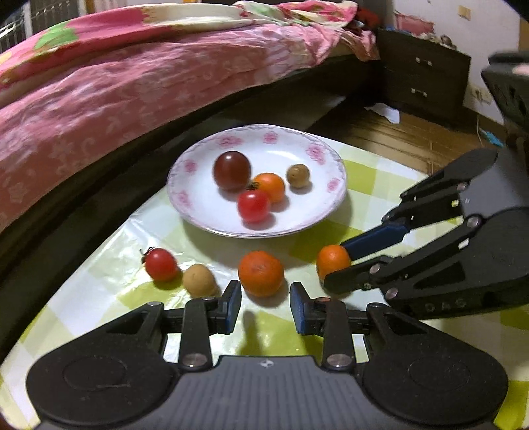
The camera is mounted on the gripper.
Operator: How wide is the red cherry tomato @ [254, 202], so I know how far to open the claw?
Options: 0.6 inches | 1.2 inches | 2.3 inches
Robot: 1.2 inches
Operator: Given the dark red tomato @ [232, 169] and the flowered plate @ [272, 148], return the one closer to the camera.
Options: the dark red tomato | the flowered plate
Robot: the dark red tomato
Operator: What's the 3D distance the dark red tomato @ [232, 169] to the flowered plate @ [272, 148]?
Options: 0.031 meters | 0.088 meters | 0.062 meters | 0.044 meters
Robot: 0.088 meters
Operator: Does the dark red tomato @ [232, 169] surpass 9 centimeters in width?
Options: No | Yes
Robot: No
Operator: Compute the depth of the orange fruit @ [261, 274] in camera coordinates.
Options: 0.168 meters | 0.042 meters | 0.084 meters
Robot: 0.168 meters
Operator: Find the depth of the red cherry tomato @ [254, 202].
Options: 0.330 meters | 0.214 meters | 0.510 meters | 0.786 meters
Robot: 0.214 meters
